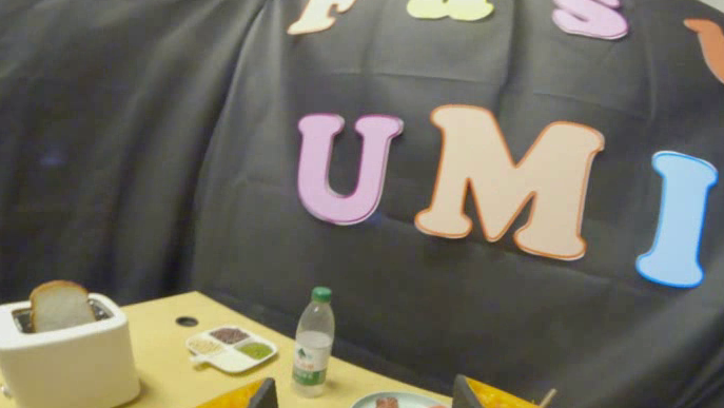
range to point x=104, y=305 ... 38.7 centimeters.
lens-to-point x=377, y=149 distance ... 75.8 centimeters.
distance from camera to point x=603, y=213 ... 52.7 centimeters.
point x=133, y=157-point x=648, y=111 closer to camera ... Point x=648, y=111.
